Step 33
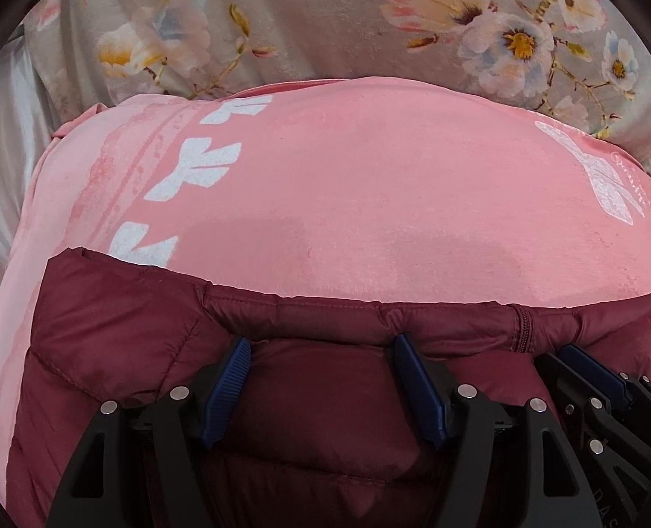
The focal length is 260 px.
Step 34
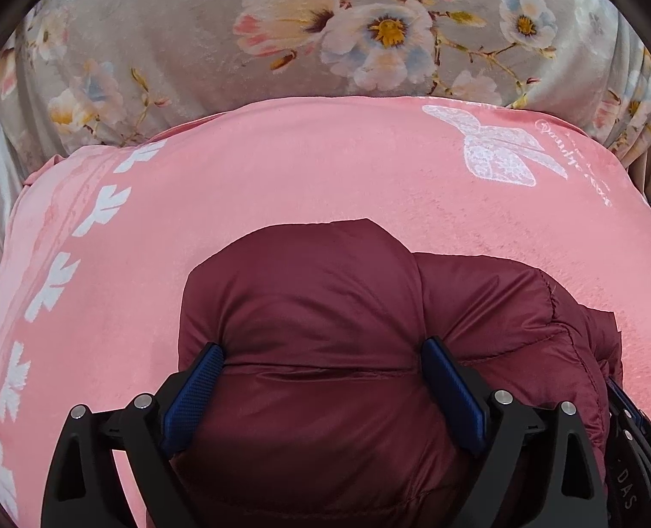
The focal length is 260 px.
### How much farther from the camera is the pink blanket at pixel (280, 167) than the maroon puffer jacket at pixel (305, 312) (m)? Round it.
0.19 m.

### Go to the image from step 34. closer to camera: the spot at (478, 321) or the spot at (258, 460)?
The spot at (258, 460).

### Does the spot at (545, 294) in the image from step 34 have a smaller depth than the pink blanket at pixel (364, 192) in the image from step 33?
Yes.

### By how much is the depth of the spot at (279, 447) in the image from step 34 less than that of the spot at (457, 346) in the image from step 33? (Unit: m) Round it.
0.03 m.

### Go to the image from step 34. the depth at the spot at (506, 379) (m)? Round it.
0.08 m.

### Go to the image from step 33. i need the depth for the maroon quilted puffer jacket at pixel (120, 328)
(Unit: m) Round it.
0.09 m.

